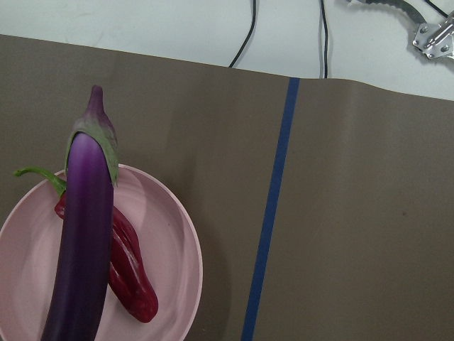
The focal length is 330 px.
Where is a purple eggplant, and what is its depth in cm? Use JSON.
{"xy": [74, 314], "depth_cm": 24.5}
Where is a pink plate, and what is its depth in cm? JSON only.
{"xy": [30, 234], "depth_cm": 32.4}
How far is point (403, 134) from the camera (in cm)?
31.4
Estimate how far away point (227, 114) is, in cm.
33.6
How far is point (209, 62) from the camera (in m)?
0.456
